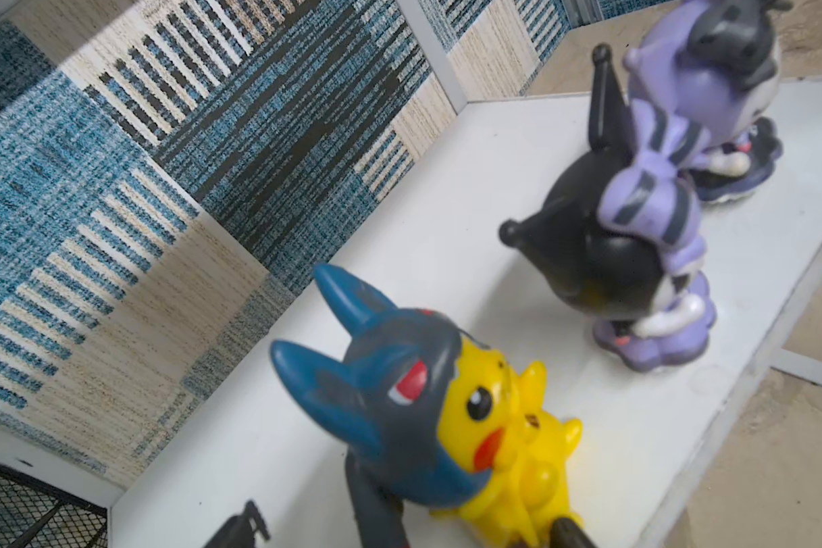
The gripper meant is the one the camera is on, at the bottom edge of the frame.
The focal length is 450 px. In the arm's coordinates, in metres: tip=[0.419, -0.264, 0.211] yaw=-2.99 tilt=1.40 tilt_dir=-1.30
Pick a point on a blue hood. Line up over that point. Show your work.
Blue hood: pixel (394, 429)
Going straight down, the gripper lands at: (399, 545)
Offset right in the image ≈ 0.017 m
Offset up in the image ≈ 0.005 m
Image right, in the arm's axes = (cos(yaw), sin(yaw)) = (cos(-2.99), sin(-2.99)) = (-0.989, -0.151)
Image up, in the arm's axes = (-sin(yaw), cos(yaw)) = (0.151, -0.989)
Move = offset right × image right + offset up × image up = 0.017 × (-0.989, -0.151) + 0.005 × (0.151, -0.989) = (-0.016, -0.008) m
Goal = tip + move = (0.419, -0.264) + (-0.016, -0.008) = (0.403, -0.272) m
Length of the move = √((-0.016)² + (-0.008)²) = 0.018 m
Lined up to begin with (within 0.02 m)? 0.018 < 0.02, so yes
